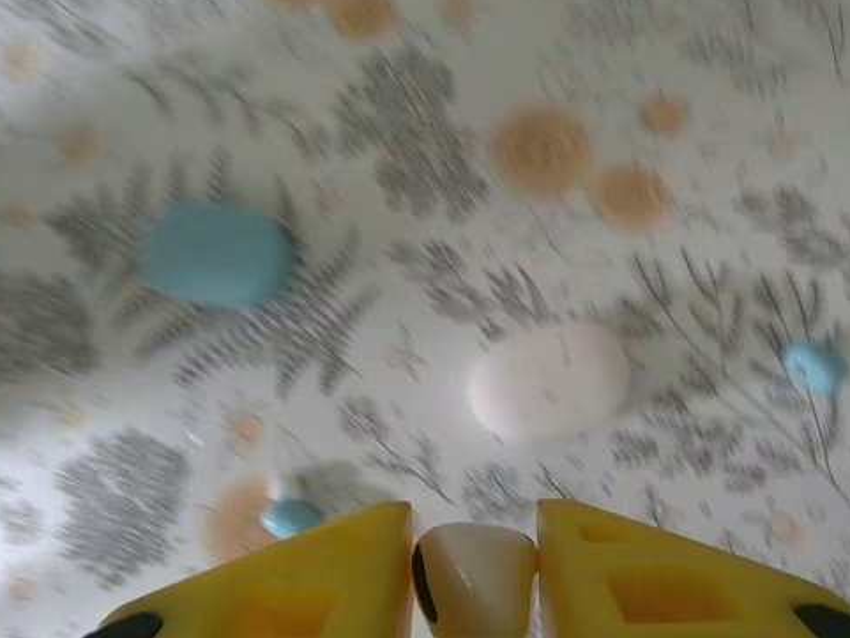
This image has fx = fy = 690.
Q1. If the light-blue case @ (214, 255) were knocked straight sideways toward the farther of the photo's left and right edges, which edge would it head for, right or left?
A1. Right.

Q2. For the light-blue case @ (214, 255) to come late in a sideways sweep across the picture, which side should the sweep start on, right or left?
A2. Right.

